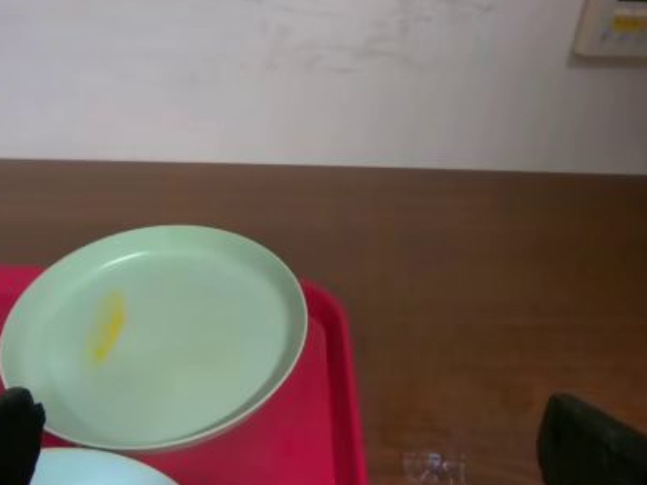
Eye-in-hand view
The arm's lateral step to align the jaws with the green plate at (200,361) is 6 centimeters left.
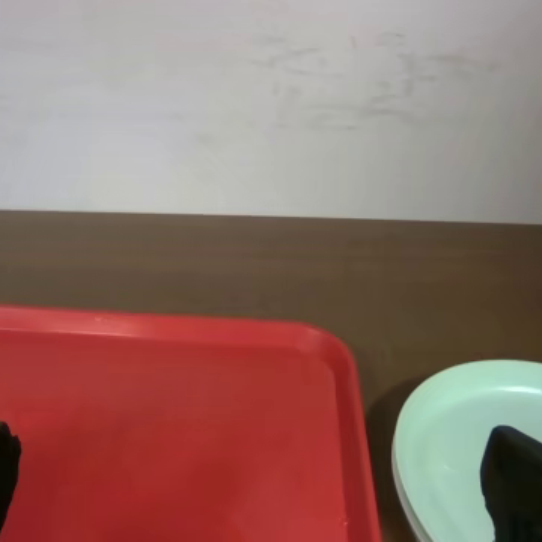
The arm's lateral step to align the jaws with the red tray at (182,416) is 4 centimeters left.
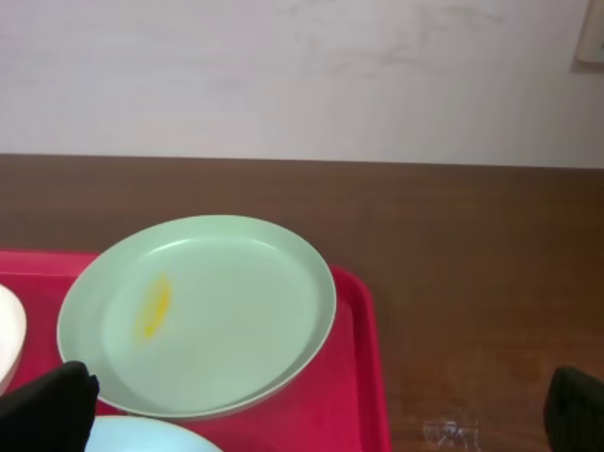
The arm's lateral step to align the jaws with the green plate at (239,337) is 6 centimeters left.
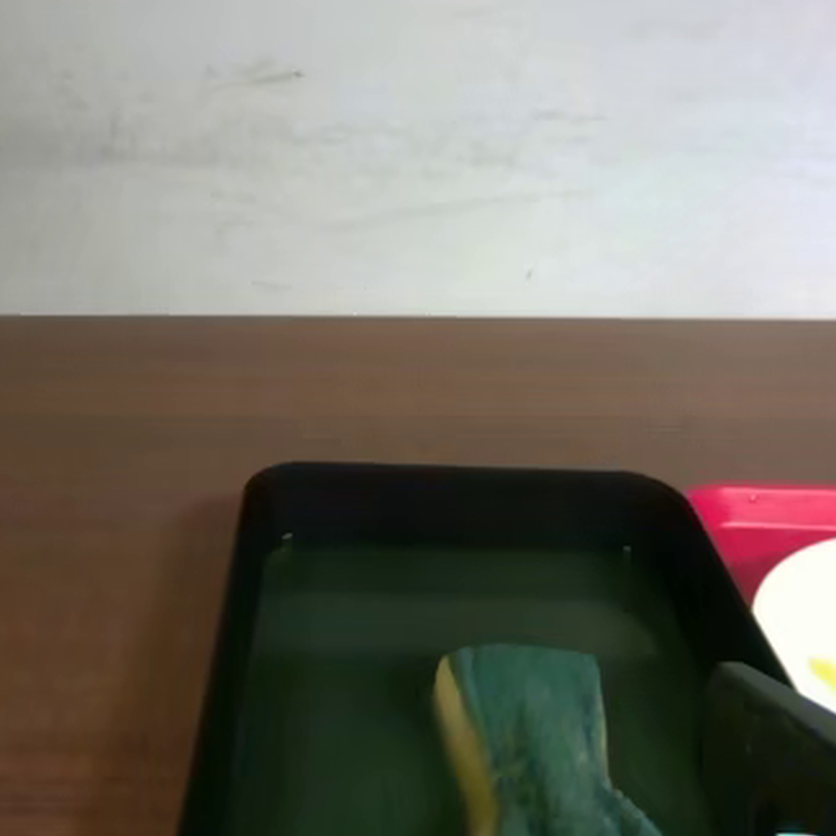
The arm's lateral step to align the jaws with the sponge is 7 centimeters right.
